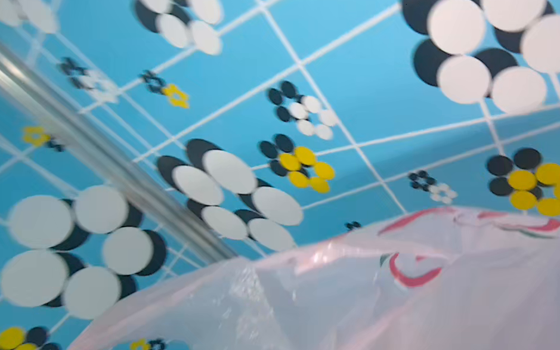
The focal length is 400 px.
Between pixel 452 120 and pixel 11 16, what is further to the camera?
pixel 11 16

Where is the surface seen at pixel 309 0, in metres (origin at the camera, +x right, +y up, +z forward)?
(0.035, 0.171, 0.423)

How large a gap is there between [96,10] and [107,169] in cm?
28.1

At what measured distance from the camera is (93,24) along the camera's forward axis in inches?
23.85

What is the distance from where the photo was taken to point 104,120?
757 millimetres

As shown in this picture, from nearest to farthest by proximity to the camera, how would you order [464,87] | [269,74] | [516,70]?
1. [516,70]
2. [464,87]
3. [269,74]

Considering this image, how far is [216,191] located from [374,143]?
0.340m

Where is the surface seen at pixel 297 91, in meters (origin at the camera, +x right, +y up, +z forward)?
(0.029, 0.099, 0.514)

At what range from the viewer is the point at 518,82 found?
1.183ft

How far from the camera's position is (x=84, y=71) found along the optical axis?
2.254 feet

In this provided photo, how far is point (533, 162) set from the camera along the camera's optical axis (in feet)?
1.337

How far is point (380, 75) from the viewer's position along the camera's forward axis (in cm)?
43.8

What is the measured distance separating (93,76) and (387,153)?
456 millimetres

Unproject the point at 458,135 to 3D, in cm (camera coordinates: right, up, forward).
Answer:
(21.1, 4.5, 43.6)

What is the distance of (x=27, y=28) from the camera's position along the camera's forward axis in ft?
2.220

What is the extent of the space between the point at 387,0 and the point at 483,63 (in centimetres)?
11.3

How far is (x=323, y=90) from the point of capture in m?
0.494

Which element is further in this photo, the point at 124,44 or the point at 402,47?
the point at 124,44

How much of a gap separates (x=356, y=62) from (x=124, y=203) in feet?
1.749

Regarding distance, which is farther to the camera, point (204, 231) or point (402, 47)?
point (204, 231)

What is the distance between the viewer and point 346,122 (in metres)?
0.508

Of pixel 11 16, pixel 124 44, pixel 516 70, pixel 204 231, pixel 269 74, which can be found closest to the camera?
pixel 516 70

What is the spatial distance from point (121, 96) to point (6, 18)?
0.537 feet
